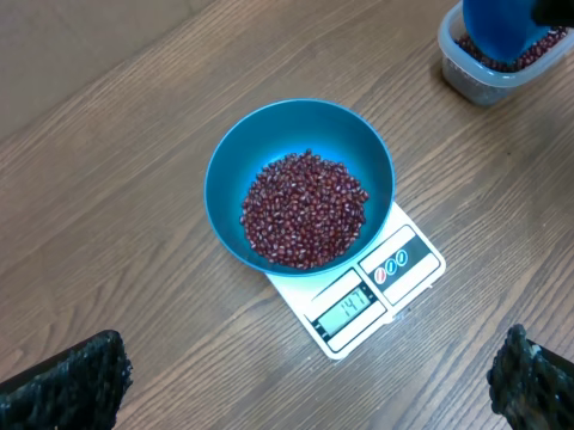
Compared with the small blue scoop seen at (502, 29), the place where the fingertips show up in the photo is lower.
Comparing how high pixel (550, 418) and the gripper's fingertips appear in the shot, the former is lower.
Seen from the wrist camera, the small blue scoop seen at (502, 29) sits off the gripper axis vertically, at 7.1 cm up.
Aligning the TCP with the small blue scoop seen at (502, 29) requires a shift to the right.
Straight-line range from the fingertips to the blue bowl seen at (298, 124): 32.1 cm.
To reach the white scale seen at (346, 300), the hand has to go right.
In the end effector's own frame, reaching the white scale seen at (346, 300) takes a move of 2.9 cm right, 17.4 cm down and 24.0 cm forward.
